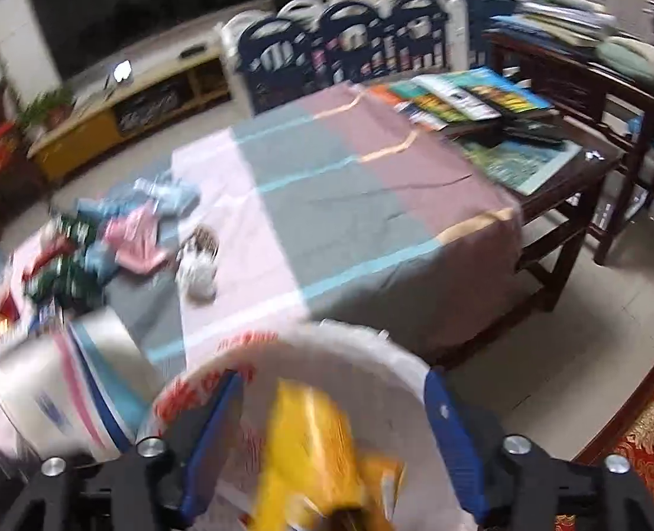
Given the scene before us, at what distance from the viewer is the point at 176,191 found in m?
0.51

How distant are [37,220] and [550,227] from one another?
266.7cm

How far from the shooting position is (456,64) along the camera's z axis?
1753 mm

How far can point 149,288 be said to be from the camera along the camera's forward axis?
414 mm

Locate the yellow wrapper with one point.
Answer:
[319, 479]

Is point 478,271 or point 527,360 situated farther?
point 527,360

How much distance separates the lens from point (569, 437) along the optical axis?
562 millimetres

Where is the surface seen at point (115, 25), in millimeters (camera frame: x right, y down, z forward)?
(-1500, -1716, 1823)

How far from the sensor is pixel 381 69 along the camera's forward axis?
5.418 feet

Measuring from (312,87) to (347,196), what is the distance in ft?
4.56

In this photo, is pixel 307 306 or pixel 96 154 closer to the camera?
pixel 307 306

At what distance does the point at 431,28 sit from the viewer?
5.120 ft

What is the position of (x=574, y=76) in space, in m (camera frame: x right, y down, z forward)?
(0.600, -0.476, 0.652)

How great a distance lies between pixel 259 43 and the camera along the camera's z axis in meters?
1.37

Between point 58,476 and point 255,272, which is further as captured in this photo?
point 255,272

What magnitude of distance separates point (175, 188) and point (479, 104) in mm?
505

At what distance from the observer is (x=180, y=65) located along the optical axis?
1.99m

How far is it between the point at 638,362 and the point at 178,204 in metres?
1.03
